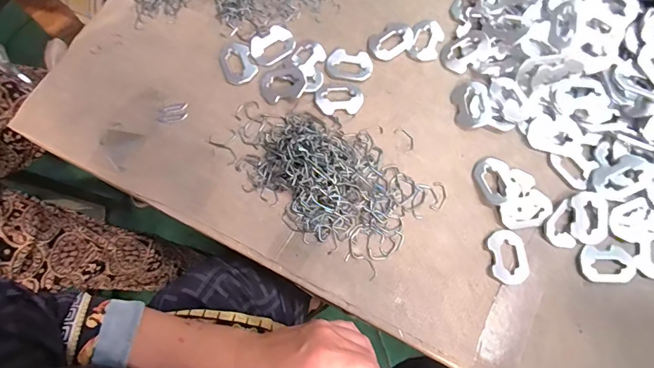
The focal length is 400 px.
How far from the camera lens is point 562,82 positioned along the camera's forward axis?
49.3cm

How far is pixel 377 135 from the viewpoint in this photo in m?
0.50

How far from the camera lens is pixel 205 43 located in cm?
54.2

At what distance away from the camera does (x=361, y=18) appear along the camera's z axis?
0.56m

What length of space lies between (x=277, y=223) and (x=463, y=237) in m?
0.22

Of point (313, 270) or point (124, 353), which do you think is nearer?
point (124, 353)

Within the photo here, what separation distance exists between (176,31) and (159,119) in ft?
0.43

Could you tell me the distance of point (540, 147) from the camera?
49.7 cm

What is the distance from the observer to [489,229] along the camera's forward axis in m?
0.47

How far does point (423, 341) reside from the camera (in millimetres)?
438

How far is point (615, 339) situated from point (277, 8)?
57.5 centimetres

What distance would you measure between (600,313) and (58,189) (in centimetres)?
128.8

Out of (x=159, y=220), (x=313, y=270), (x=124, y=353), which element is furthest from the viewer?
(x=159, y=220)

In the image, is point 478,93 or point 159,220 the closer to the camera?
point 478,93

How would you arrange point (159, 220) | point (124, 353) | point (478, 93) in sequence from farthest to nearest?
point (159, 220) > point (478, 93) > point (124, 353)

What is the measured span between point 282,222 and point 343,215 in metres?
0.07

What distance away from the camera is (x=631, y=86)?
482 mm

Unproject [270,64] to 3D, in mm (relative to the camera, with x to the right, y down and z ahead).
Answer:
(-74, -158, 530)

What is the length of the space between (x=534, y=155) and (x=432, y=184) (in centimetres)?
13.5

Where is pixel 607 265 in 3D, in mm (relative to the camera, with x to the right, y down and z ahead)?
(320, 93, 459)

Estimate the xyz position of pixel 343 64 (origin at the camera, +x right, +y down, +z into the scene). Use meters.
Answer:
(0.022, -0.157, 0.531)

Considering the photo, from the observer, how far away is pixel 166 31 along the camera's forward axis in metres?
0.55

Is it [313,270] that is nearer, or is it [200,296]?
[313,270]
